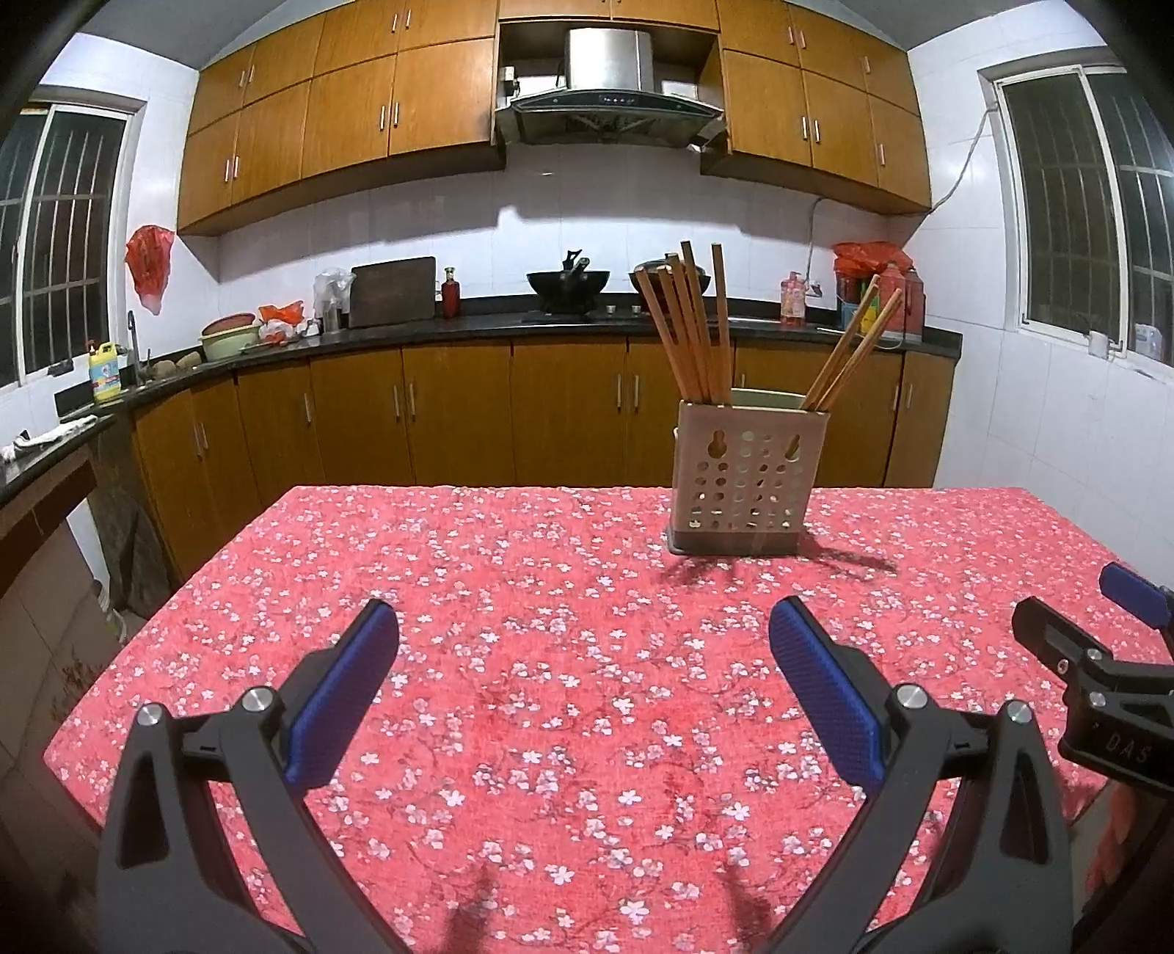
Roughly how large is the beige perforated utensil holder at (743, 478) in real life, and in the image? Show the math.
Actual span ≈ 15.6 cm
Edges: (741, 556), (755, 390)
Span in pixels = √((755 − 741)² + (556 − 390)²) = 167 px
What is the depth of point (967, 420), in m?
1.45
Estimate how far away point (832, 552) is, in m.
0.40
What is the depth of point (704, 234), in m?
1.78
